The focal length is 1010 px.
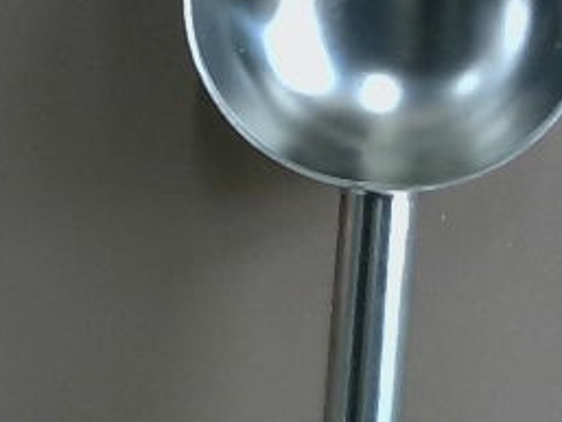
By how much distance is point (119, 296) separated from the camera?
28.9cm

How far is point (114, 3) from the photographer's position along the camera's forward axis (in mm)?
278

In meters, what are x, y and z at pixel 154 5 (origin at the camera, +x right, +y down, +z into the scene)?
(-0.035, -0.056, 0.276)

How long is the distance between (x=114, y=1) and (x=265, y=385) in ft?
0.37

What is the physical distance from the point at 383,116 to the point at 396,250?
3.1 centimetres

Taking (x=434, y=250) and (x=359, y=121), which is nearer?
(x=359, y=121)

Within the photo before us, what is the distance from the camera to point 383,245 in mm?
229

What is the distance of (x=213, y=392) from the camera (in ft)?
0.95

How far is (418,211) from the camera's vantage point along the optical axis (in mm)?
274

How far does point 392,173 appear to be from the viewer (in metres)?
0.23

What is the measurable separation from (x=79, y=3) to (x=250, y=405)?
0.397 ft

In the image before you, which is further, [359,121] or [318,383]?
[318,383]

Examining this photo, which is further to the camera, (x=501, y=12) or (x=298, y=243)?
(x=298, y=243)

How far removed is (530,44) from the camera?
0.757 feet

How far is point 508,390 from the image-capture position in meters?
0.28

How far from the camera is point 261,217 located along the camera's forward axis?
28.1 cm

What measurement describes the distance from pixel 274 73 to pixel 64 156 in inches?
3.08

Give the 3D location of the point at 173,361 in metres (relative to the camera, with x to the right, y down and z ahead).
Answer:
(-0.029, 0.041, 0.290)

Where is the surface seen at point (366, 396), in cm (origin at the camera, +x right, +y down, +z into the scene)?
(1.9, 4.1, 22.9)

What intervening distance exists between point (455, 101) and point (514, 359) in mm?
82

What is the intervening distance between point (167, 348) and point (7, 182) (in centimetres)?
6.4
